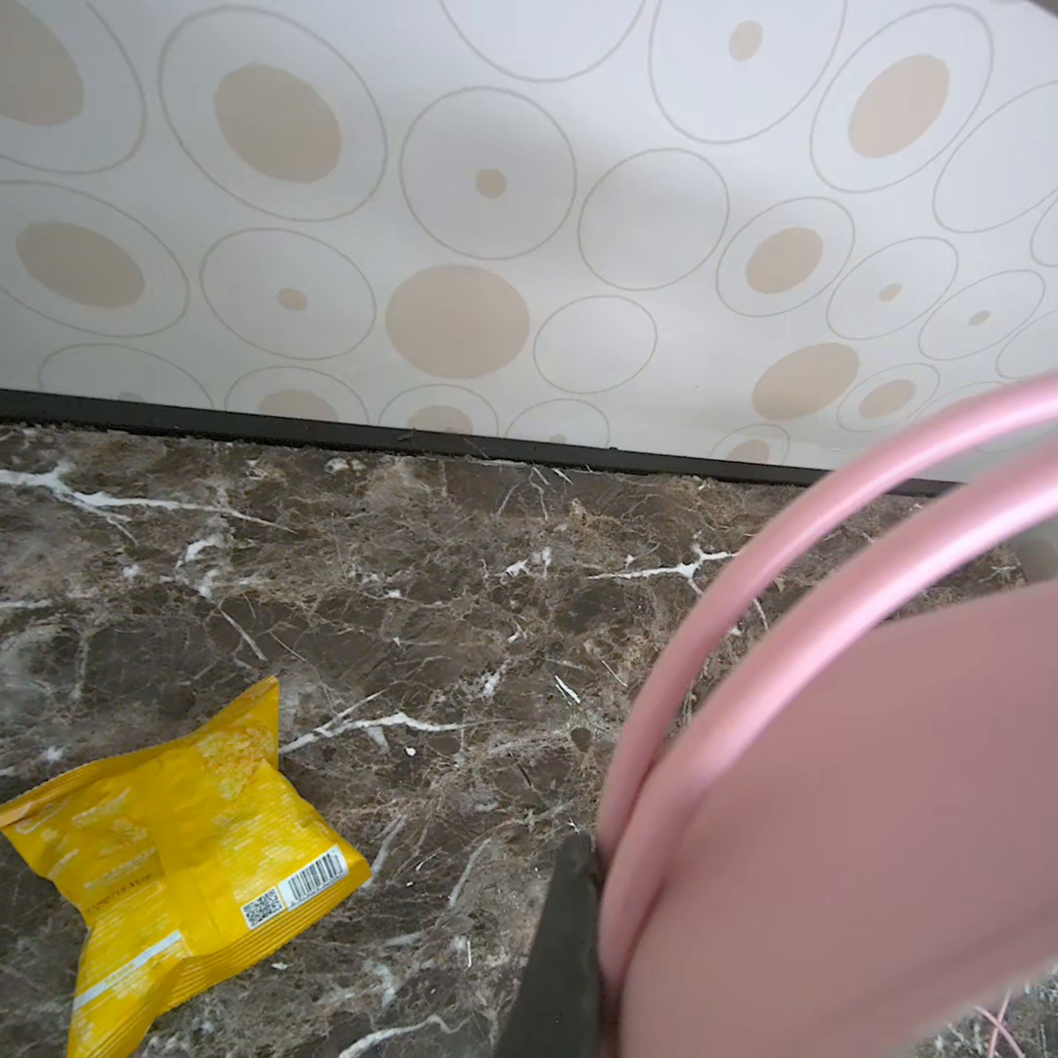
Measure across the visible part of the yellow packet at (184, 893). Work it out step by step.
True span: about 12.6 cm
Endpoints: (117, 756), (226, 977)
Span in the image = sqrt((226 - 117)^2 + (977 - 756)^2) = 246 px
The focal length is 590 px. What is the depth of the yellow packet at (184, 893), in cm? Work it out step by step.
Distance = focal length * true span / span in the image = 590 * 12.6 / 246 = 30.2 cm
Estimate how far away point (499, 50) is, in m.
0.299
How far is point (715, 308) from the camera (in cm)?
47.9
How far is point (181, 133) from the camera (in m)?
0.305
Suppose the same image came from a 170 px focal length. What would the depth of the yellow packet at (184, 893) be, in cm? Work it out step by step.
Distance = focal length * true span / span in the image = 170 * 12.6 / 246 = 8.7 cm
